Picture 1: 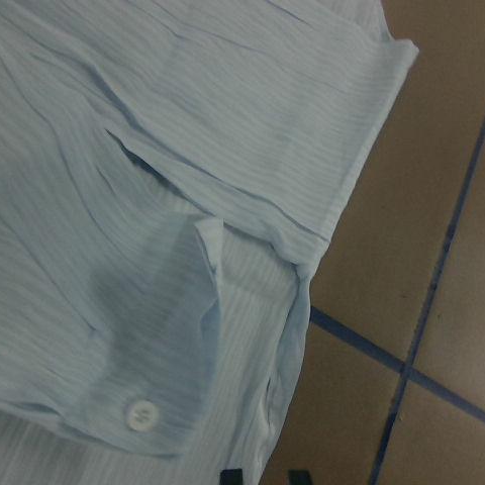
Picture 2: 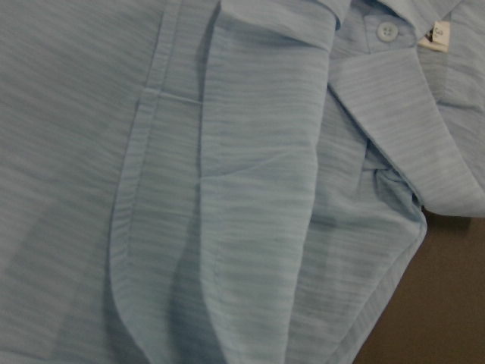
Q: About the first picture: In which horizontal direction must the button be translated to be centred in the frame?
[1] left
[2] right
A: 2
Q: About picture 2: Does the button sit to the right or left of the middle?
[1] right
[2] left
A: 1
